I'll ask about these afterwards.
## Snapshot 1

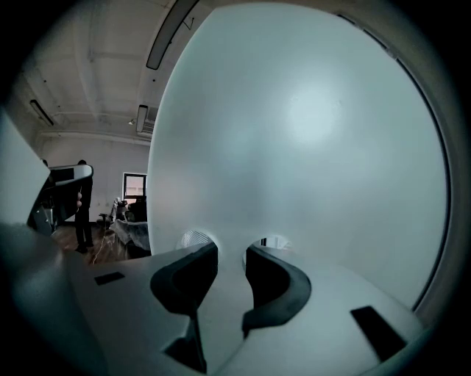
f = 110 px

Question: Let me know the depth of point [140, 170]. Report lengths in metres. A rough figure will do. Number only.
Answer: 3.4

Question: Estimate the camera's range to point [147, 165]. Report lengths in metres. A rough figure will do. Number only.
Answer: 3.5

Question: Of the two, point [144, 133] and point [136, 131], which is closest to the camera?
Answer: point [136, 131]

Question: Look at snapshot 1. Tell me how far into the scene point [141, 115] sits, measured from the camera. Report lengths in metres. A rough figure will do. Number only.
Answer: 1.8

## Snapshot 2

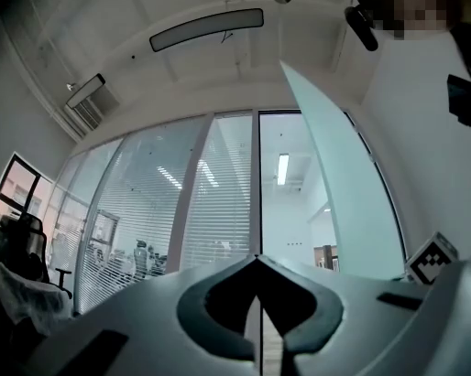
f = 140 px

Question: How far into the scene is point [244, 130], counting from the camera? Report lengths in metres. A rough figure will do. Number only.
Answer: 1.1

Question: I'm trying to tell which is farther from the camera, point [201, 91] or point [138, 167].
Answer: point [201, 91]

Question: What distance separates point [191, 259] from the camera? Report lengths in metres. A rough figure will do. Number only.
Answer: 0.7

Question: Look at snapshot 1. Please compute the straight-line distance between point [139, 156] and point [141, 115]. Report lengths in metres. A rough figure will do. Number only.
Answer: 2.1

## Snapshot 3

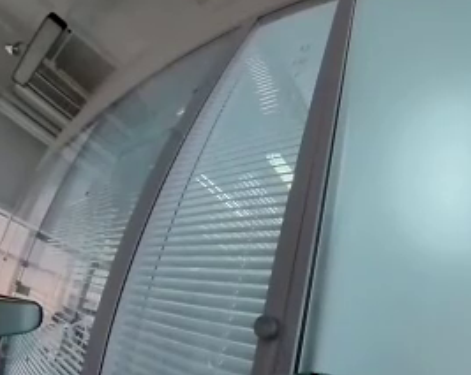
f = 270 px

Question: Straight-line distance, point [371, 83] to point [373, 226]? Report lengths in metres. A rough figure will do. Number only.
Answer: 0.3

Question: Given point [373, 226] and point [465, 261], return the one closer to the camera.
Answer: point [465, 261]

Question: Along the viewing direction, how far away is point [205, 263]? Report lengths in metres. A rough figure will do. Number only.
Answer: 0.5

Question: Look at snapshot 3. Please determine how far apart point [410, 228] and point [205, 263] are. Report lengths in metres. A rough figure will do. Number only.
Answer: 0.3

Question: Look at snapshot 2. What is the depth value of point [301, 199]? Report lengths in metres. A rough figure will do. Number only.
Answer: 4.3

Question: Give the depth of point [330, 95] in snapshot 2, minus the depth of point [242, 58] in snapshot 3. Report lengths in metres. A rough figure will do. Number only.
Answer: 0.2

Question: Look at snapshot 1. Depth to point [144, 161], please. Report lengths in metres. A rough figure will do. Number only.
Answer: 3.4

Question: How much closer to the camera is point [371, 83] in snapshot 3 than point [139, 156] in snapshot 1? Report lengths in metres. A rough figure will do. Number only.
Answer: 2.8

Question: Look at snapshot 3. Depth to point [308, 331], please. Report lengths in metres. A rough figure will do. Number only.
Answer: 0.3

